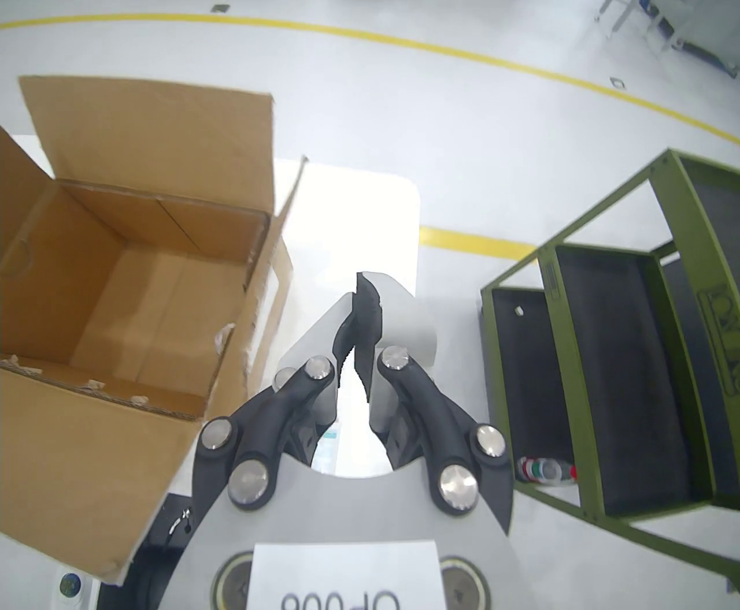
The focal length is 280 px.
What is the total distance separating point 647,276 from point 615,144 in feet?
4.806

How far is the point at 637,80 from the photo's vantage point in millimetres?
1902

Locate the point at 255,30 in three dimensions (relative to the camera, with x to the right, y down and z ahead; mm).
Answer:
(-653, -1654, 1627)

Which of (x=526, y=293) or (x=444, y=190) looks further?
(x=444, y=190)

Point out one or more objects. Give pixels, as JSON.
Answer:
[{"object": "open brown cardboard box", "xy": [74, 440]}]

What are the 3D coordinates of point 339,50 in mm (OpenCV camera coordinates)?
(-127, -1499, 1625)

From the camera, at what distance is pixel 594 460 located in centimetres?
54.6

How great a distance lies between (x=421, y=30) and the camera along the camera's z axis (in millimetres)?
1781

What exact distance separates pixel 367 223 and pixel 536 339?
2.794 ft

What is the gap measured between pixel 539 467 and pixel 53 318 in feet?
3.783

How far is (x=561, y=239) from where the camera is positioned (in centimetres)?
70.0

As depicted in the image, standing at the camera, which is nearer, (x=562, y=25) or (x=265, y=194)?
(x=265, y=194)

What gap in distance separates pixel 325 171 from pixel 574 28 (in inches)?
122.95

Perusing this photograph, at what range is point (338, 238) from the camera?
51.2 centimetres

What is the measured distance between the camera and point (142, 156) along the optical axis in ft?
0.985

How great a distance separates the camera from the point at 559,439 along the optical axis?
87.2cm

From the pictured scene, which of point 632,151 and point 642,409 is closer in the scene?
point 642,409

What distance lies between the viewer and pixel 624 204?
4.720 ft
